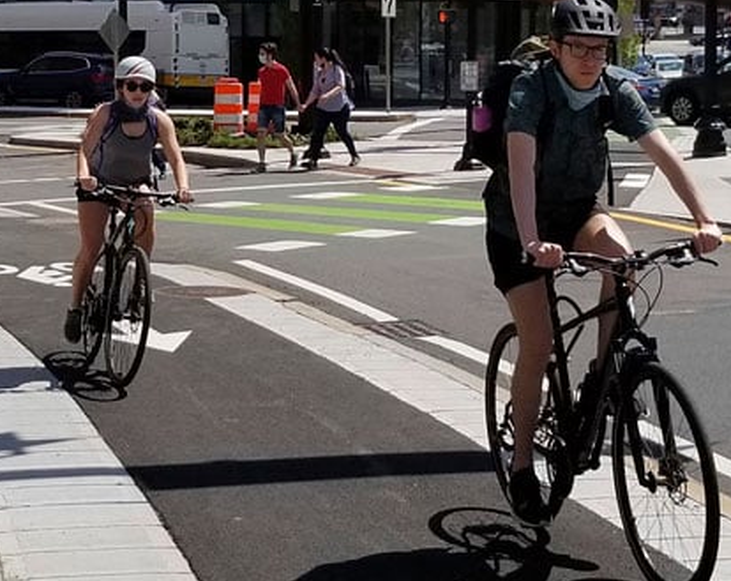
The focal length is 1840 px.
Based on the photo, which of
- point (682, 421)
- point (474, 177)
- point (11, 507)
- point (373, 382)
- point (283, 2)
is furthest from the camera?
point (283, 2)

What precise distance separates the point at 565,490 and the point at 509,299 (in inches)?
27.3

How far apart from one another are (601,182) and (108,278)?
13.1 ft

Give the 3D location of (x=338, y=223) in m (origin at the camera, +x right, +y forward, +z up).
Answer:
(-0.28, 19.09, 0.70)

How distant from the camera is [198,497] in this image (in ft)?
23.8

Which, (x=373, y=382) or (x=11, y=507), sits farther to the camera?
(x=373, y=382)

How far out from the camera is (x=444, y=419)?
8.87 metres

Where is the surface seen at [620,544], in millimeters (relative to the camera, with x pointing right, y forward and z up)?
(898, 6583, -895)

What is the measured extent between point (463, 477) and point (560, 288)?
5.69m

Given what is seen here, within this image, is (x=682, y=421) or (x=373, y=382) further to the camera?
(x=373, y=382)

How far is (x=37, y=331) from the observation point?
11591 mm

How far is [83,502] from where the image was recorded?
7.03 meters

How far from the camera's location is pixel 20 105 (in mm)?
56189

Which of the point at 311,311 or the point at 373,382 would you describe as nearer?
the point at 373,382

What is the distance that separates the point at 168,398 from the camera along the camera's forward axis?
9358 millimetres

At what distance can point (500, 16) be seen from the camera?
2103cm

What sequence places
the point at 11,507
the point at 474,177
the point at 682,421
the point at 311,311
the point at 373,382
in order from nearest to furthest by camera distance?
the point at 682,421
the point at 11,507
the point at 373,382
the point at 311,311
the point at 474,177

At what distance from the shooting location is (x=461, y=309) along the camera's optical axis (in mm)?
12916

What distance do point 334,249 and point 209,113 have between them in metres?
31.5

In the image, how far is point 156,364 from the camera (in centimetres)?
1038

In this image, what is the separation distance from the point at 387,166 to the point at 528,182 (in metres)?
21.8

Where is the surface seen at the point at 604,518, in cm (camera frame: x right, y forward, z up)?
(89, 696, -85)

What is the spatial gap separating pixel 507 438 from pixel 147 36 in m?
48.8
